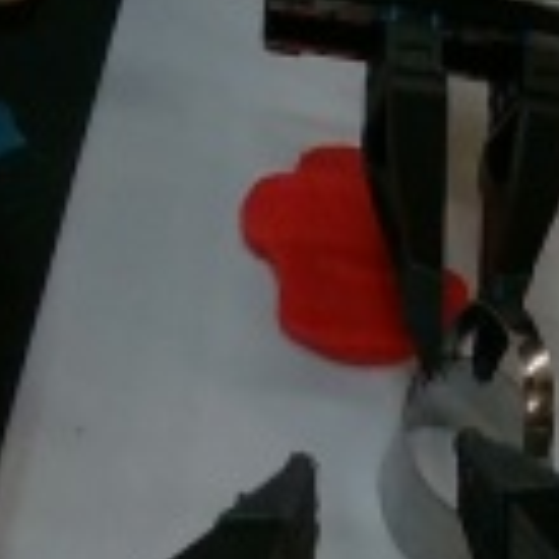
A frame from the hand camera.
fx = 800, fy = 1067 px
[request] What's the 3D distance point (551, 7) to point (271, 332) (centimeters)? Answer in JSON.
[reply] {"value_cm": 14.0}
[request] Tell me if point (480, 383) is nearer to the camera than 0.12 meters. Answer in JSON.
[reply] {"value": false}
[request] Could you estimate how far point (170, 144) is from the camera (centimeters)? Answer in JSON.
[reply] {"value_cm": 36.7}
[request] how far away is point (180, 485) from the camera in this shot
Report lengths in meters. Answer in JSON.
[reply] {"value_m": 0.275}
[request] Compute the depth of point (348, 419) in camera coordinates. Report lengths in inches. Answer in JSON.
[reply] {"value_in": 12.0}
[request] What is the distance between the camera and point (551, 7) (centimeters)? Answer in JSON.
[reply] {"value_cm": 28.3}
